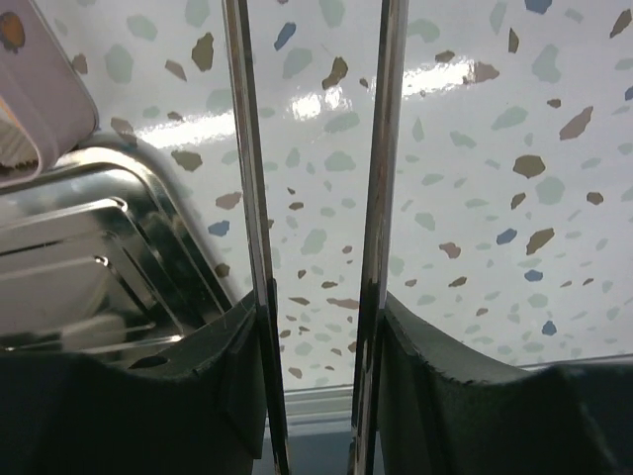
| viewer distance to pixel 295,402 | 43.2 centimetres |
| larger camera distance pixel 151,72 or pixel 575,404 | Pixel 151,72 |
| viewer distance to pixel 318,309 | 33.9 centimetres |
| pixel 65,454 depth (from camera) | 3.2 centimetres |
